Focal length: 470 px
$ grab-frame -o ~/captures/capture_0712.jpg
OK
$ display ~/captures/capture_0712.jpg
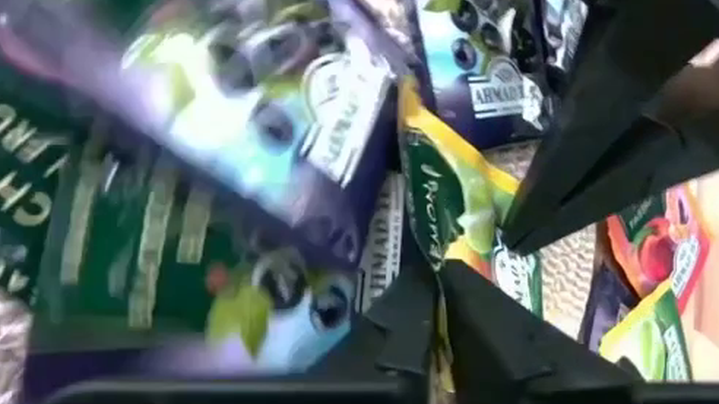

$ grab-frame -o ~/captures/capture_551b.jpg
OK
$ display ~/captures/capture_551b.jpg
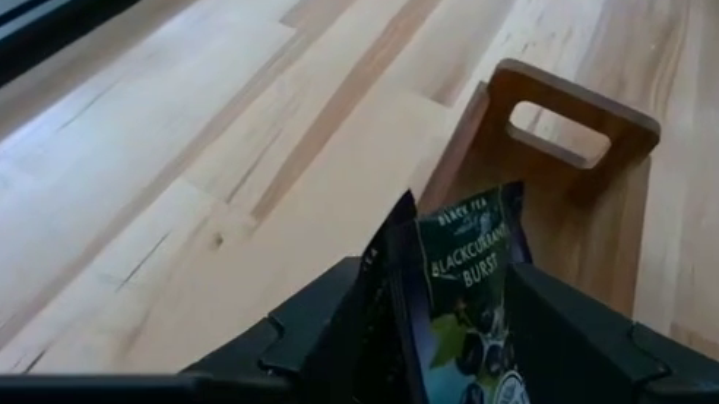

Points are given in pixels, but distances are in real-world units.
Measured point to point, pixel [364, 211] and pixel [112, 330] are 106 millimeters apart.
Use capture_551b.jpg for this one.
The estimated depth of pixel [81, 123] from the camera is 224 millimeters.
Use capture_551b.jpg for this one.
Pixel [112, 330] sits 174 millimeters from the camera.
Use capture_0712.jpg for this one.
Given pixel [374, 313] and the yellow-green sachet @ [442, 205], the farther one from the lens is the yellow-green sachet @ [442, 205].
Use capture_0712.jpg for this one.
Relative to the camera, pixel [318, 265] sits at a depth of 96 millimeters.
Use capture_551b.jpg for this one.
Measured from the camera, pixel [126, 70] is 245 millimeters away.
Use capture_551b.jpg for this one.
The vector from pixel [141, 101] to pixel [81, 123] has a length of 27 millimeters.
